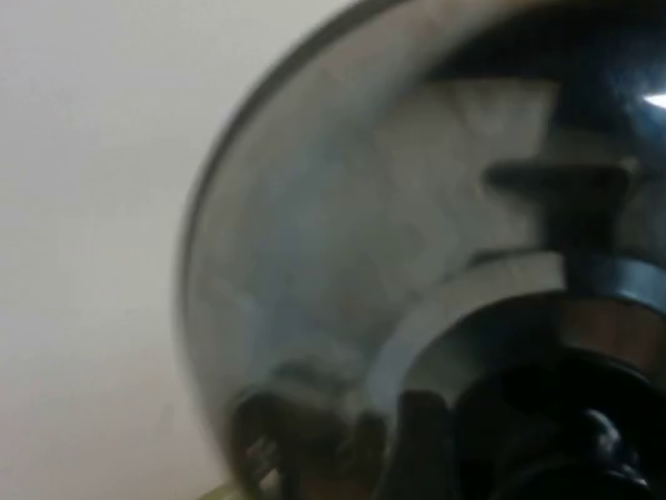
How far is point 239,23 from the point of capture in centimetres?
49.4

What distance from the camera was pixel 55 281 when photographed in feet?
1.437

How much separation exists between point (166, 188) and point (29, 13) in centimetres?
13.3

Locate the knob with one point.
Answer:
[577,474]

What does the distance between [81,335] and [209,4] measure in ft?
0.718

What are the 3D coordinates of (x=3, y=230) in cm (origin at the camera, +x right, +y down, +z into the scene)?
(-17.5, -1.0, 40.5)

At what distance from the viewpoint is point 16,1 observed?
38.1 centimetres

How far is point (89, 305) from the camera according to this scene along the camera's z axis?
0.460 m

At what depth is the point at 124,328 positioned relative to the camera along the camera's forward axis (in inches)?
19.16

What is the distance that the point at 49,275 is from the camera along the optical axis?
1.424 feet

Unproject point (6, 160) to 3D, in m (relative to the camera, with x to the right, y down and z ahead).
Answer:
(-0.169, -0.046, 0.395)

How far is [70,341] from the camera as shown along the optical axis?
1.510 ft

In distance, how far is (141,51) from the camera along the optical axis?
1.448ft

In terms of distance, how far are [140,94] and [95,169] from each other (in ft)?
0.171

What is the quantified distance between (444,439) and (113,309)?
0.410m
